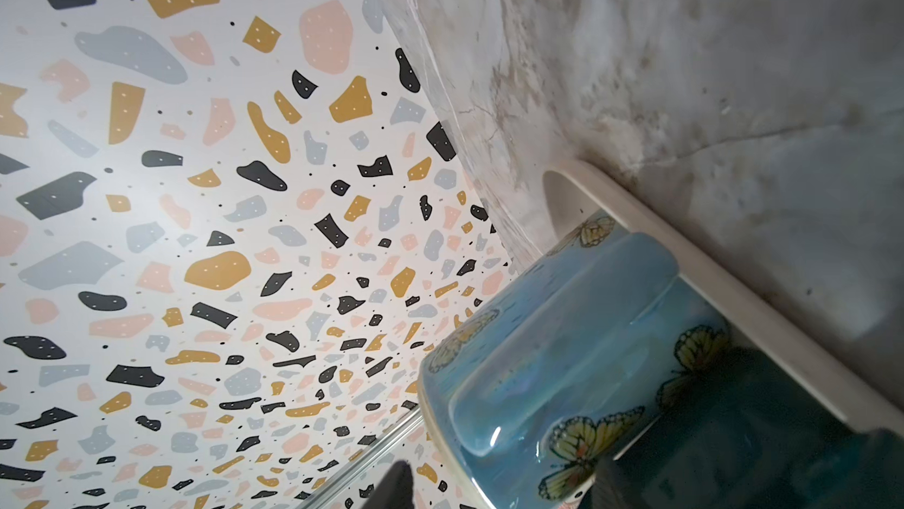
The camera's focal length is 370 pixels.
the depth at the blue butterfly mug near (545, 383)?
103 mm.
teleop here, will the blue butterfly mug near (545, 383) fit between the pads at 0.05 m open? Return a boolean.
False
